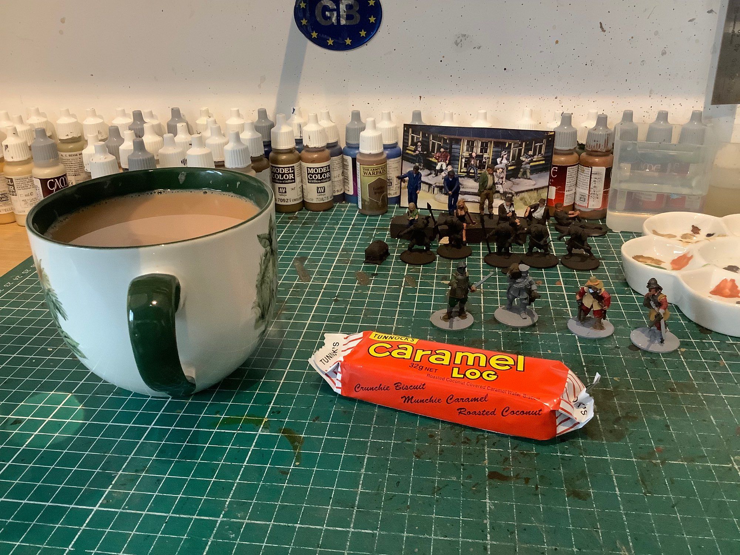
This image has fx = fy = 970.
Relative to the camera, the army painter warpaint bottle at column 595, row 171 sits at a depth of 68 cm.
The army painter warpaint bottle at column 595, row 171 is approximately 2 cm in width.
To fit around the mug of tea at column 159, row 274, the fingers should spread 11 cm.
